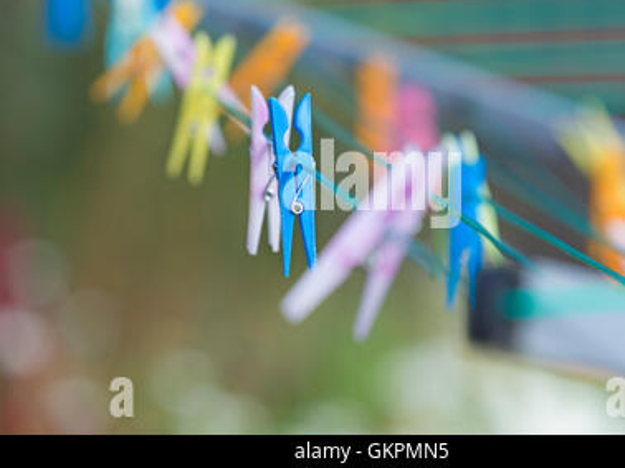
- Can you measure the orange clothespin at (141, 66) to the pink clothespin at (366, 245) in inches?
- 6.5 inches
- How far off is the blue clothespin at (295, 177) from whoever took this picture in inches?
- 23.3 inches
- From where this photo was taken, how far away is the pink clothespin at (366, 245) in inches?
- 26.0 inches
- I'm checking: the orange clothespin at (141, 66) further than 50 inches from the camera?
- no
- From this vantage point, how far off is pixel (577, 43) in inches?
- 40.6 inches
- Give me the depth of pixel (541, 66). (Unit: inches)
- 41.3 inches
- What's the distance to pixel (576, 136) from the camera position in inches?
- 33.7 inches
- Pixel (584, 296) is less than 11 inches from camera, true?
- no
